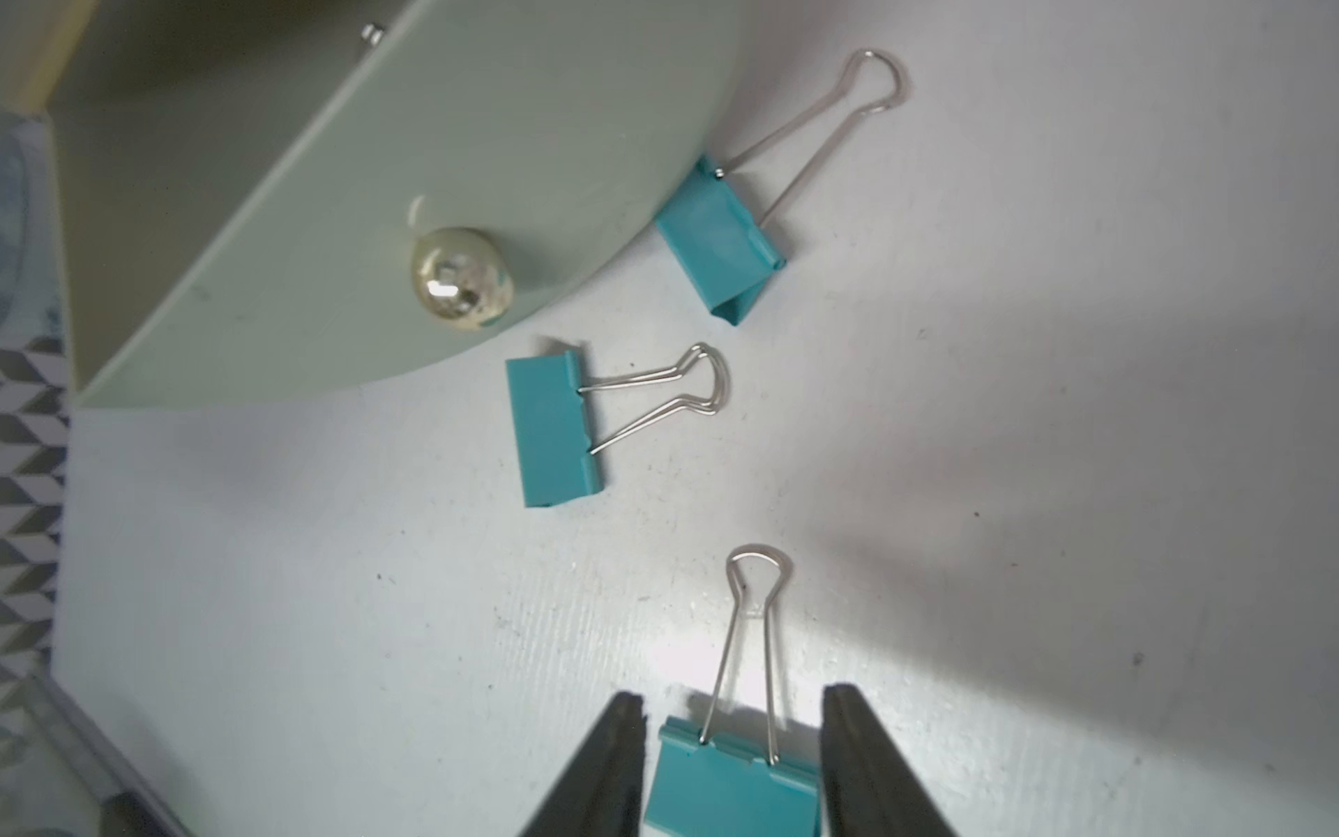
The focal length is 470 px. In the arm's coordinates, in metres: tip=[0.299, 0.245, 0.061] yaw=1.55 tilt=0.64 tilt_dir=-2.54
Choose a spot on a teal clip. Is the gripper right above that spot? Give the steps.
Teal clip: at (731, 780)
Spot straight below the gripper: (772, 631)
Gap right in the picture ≈ -0.012 m
Gap up in the picture ≈ -0.041 m
Picture right, in the arm's axes = (cos(yaw), sin(yaw)) = (cos(1.55), sin(1.55)) = (0.021, 1.000)
Picture up, in the arm's axes = (-sin(yaw), cos(yaw)) = (-1.000, 0.021)
Move = gap right * picture right + gap up * picture up = -0.012 * (0.021, 1.000) + (-0.041) * (-1.000, 0.021) = (0.041, -0.013) m
Goal = tip + move = (0.299, 0.245) + (0.041, -0.013) = (0.340, 0.232) m
Distance to move = sqrt(0.041^2 + (-0.013)^2) = 0.043 m
Lined up (within 0.02 m)? 0.043 >= 0.02, so no
